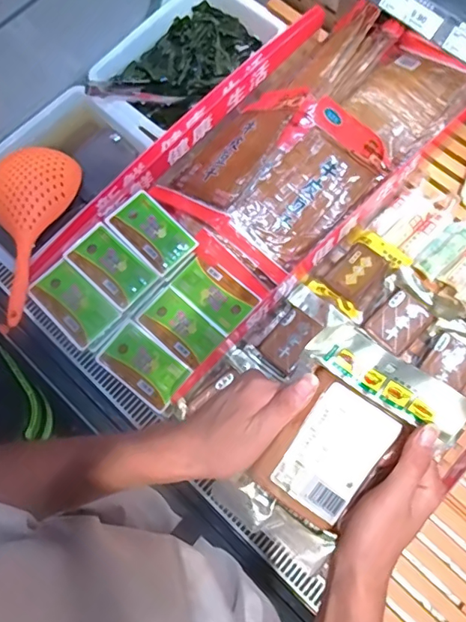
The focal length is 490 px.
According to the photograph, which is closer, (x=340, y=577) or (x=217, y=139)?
(x=340, y=577)

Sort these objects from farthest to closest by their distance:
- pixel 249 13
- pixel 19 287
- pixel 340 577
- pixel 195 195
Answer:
pixel 249 13, pixel 195 195, pixel 19 287, pixel 340 577

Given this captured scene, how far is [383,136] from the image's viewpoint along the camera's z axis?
880 mm

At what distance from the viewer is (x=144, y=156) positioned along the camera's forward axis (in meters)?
0.85

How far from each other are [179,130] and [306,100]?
0.751 ft

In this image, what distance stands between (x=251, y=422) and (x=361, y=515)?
105mm

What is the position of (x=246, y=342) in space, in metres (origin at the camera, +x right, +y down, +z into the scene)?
(0.022, 0.053, 0.844)

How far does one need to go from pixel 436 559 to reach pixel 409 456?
22.11 inches

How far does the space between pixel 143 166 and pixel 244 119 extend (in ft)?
0.72

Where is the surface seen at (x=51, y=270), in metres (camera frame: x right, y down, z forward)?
(-0.303, -0.068, 0.821)

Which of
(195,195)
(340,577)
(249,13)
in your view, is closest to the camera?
(340,577)

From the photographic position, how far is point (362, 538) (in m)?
0.36

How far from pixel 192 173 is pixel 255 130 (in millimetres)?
137

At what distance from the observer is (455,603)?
0.77 m

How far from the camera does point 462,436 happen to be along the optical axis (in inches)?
31.50

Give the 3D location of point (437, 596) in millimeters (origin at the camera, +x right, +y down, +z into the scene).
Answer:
(324, 452, 781)

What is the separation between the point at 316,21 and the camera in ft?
3.11

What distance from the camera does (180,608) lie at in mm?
330

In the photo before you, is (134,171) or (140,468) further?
(134,171)

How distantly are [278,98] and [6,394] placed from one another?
1184mm

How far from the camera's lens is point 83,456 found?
0.39 metres

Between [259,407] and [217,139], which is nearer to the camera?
[259,407]

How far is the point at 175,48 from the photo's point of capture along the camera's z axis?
1.00 meters
